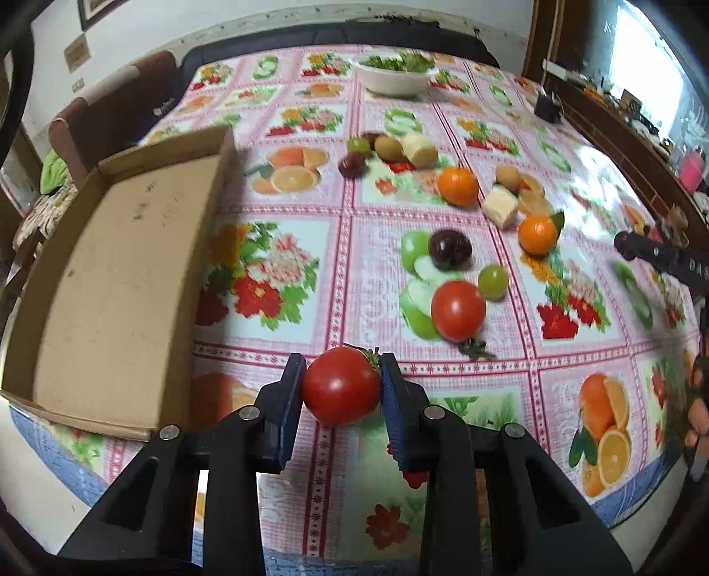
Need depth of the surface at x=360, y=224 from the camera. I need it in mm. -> Maybe 202 millimeters.
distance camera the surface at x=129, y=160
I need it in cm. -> Roughly 23.6 centimeters.
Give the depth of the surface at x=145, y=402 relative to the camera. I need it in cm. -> The surface at x=145, y=402 sits about 12.2 centimeters away.
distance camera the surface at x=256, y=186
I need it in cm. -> The surface at x=256, y=186 sits about 23.1 centimeters away.
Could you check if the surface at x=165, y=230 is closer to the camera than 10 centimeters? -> No
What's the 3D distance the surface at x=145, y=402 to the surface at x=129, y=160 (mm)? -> ~297 millimeters
